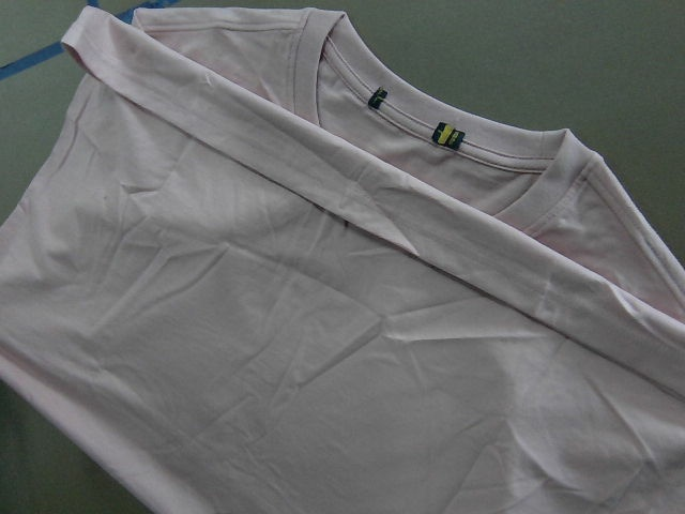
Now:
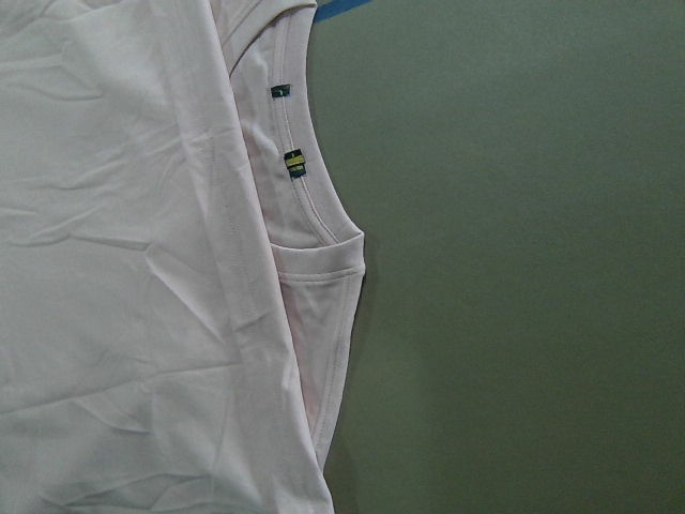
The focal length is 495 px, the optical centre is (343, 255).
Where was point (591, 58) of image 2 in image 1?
out of view
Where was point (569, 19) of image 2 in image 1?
out of view
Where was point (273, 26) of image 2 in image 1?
out of view
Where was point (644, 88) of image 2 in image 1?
out of view
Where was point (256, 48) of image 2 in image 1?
out of view
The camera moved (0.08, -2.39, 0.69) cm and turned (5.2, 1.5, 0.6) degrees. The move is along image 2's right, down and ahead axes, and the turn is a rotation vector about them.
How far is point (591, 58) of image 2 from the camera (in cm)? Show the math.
In image 1: out of view, so can't triangulate
Depth ≈ 27.2 cm
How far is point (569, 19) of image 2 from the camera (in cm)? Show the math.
In image 1: out of view, so can't triangulate
Depth ≈ 27.7 cm
